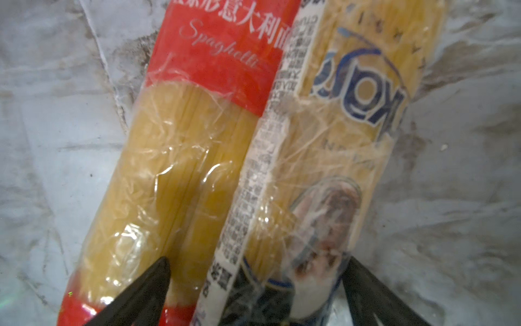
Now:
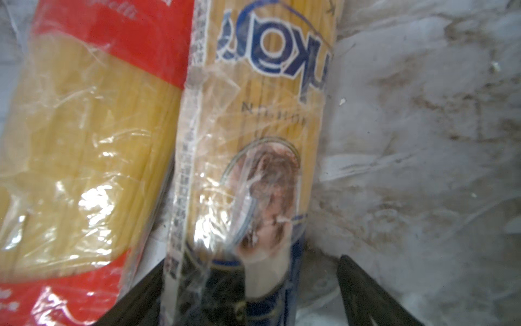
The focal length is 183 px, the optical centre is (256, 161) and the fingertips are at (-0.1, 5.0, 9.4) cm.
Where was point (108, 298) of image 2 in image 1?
out of view
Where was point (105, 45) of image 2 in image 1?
[228, 93]
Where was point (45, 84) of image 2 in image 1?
[167, 130]
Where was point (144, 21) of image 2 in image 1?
[263, 69]
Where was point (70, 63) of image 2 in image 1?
[192, 110]
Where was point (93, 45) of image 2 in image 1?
[216, 93]
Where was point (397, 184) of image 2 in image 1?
[502, 233]
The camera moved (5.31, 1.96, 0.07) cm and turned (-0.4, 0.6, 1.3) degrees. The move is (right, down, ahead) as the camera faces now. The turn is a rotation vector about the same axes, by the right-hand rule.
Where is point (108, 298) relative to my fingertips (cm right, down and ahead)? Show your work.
In image 1: out of view, so can't triangulate
Estimated depth ≈ 10.1 cm
Right of the camera ≈ -8.2 cm
Down from the camera ≈ 7.1 cm
Offset = (right, down, depth) - fingertips = (-8.2, 7.1, 10.1) - (-0.1, 5.0, 9.4) = (-8.1, 2.1, 0.7) cm
Between the fingers? no
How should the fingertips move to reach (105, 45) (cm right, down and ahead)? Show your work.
In image 1: (228, 93)
Lens distortion: small
Without the rotation = (228, 93) rotated by (0.4, -0.6, -1.3) degrees = (224, 92)
Shift in x = 224 - 105 = 119 px
Pixels from centre = 224 - 256 = -32 px
Depth = (focal length × move right - pixels from centre × move ahead) / shift = (183 × 5.31 - (-32) × 0.07) / 119 = (971.73 - (-2.24)) / 119 = 973.97 / 119 = 8.2 cm
Right of the camera ≈ -6.8 cm
Down from the camera ≈ -4.9 cm
Offset = (right, down, depth) - fingertips = (-6.8, -4.9, 8.2) - (-0.1, 5.0, 9.4) = (-6.7, -9.9, -1.2) cm
Between the fingers? no
